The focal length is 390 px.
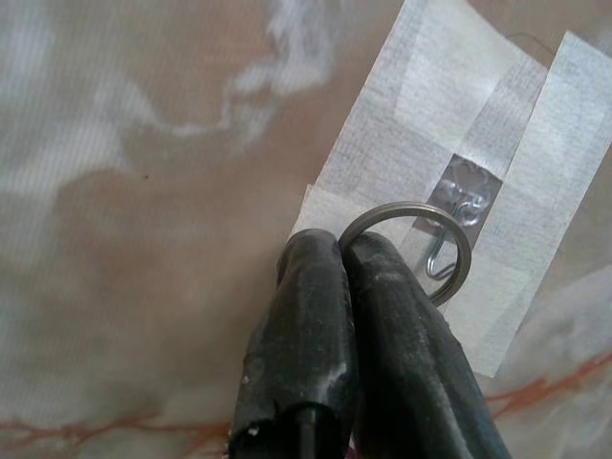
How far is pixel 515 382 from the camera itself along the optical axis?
162 millimetres

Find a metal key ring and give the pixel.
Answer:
[421,211]

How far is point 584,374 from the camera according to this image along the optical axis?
6.68 inches

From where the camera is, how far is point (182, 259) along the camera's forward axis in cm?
11.5

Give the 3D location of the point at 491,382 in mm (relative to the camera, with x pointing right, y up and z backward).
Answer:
(79, -66, -158)

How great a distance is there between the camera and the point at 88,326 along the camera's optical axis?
11.5cm

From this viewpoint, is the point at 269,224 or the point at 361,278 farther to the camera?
the point at 269,224

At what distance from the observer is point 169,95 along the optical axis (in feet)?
0.329

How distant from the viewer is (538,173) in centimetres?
13.2

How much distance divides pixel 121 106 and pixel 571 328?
184mm

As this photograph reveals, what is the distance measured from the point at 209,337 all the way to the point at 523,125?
12.3cm

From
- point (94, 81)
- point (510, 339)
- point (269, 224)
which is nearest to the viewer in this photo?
point (94, 81)

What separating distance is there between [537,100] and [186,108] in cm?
10.9

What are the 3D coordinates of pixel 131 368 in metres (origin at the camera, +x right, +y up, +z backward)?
(-0.054, -0.046, -0.123)

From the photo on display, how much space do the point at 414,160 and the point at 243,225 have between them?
5.7 cm

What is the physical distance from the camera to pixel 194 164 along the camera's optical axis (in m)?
0.108

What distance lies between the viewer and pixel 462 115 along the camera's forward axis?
120 mm

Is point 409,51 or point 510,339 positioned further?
point 510,339
